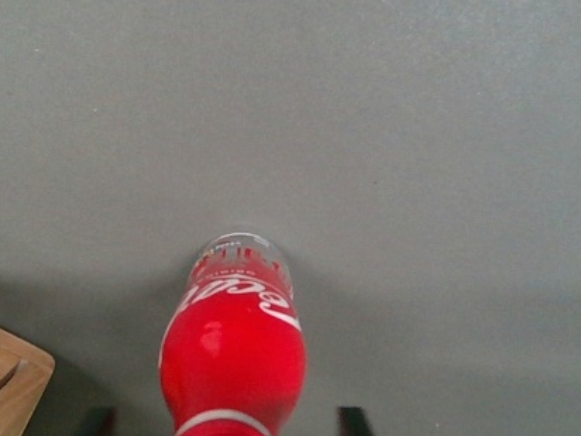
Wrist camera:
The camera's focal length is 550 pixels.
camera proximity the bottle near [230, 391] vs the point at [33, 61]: the bottle near [230, 391]
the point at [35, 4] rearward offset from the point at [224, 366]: 3.9 inches
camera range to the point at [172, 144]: 11.0 inches
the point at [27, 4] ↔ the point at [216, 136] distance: 4.4 inches
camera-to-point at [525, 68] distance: 11.3 inches
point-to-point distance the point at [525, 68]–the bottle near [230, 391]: 9.0 inches
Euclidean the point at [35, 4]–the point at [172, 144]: 3.7 inches
